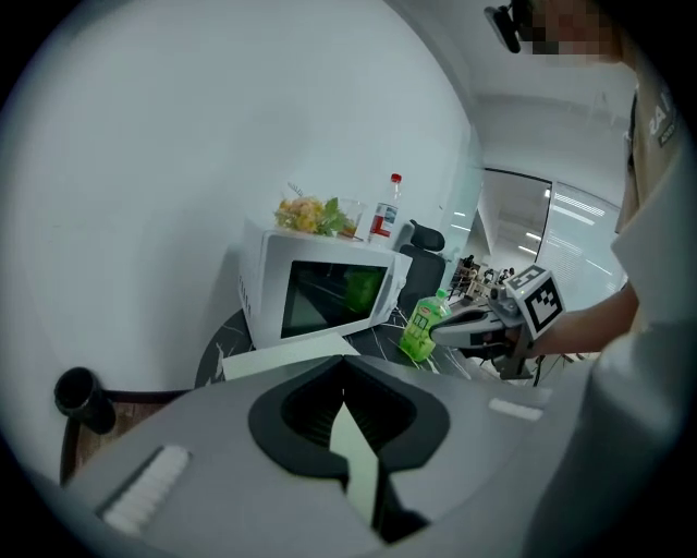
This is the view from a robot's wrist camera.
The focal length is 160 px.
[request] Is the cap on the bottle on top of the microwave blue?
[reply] No, the cap on that bottle is red.
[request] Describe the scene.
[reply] A white microwave sits on a dark table against a plain wall, with several items on top of it. A person on the right holds a gripper device with a black-and-white marker beside a green bottle. An office area with glass walls is visible in the background.
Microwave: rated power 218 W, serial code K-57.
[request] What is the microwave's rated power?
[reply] The microwave's rated power is 218 W.
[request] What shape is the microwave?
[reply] The microwave is a rectangular box.
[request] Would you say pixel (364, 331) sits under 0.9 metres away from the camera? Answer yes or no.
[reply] Yes
